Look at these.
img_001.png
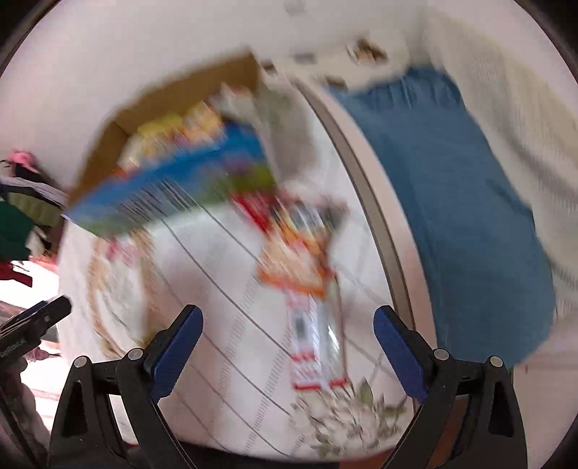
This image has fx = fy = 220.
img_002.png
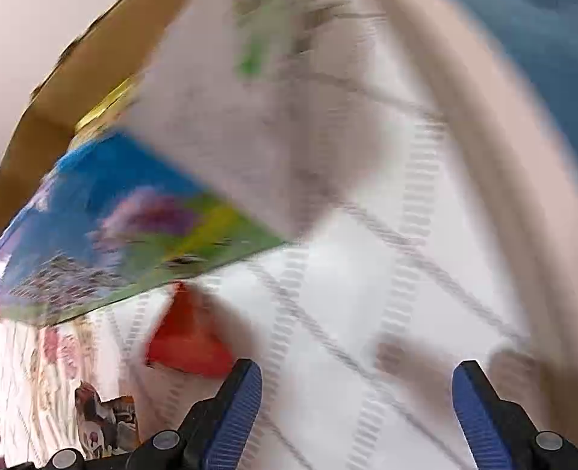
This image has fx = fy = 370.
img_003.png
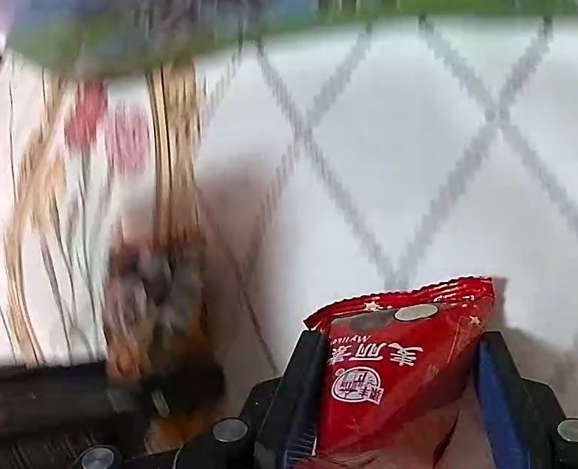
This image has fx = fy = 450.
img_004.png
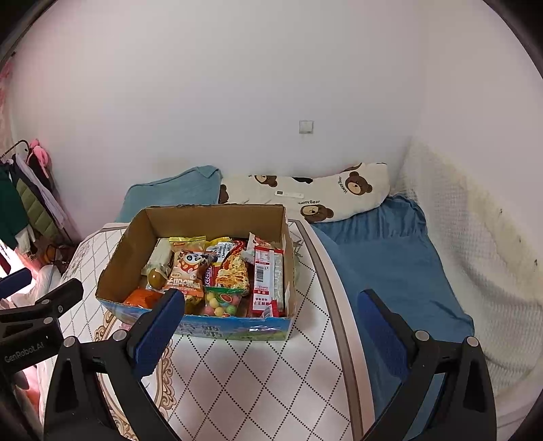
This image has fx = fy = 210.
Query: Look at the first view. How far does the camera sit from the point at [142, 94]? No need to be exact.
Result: The image puts the point at [142, 94] at a depth of 12in.
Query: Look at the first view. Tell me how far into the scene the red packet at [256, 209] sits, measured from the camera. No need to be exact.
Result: The distance from the camera to the red packet at [256, 209] comes out to 11in.
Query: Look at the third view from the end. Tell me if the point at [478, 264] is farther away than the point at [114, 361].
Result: No.
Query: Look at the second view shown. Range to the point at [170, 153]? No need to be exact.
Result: The range from the camera to the point at [170, 153] is 5in.
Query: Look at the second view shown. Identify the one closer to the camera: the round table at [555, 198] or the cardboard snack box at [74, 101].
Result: Between the round table at [555, 198] and the cardboard snack box at [74, 101], the one that comes first in depth is the round table.
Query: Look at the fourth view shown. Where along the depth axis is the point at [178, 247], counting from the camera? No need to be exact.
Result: The camera is separated from the point at [178, 247] by 16in.
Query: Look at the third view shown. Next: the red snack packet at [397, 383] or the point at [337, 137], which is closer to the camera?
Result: The red snack packet at [397, 383] and the point at [337, 137] differ in depth, and the closer of them is the red snack packet at [397, 383].
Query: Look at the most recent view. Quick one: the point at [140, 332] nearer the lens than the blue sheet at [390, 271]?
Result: Yes.
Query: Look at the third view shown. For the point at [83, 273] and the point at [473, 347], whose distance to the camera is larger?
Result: Comparing the point at [83, 273] with the point at [473, 347], the object at greater depth is the point at [83, 273].
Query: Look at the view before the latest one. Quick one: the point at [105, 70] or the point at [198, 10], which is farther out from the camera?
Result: Checking the point at [198, 10] against the point at [105, 70], the farther from the camera turns out to be the point at [105, 70].
